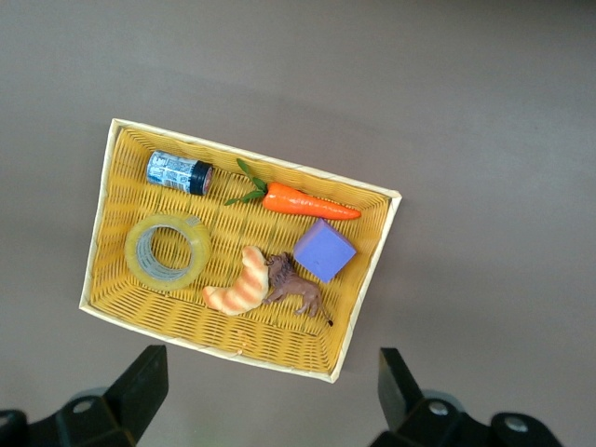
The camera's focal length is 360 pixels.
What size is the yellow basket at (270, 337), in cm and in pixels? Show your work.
True size ≈ 38.6 cm
Edge pixels: (96, 217), (365, 289)
Apparent size = sqrt((365 - 96)^2 + (289 - 217)^2) = 278 px
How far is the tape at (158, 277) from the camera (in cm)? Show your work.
True size ≈ 11.9 cm
Edge pixels: (125, 251), (210, 251)
Apparent size = 210 - 125 = 85 px
Depth = focal length * true size / apparent size = 360 * 11.9 / 85 = 50.4 cm
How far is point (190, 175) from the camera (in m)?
0.49
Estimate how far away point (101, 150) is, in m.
0.54
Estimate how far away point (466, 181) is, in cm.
53.9
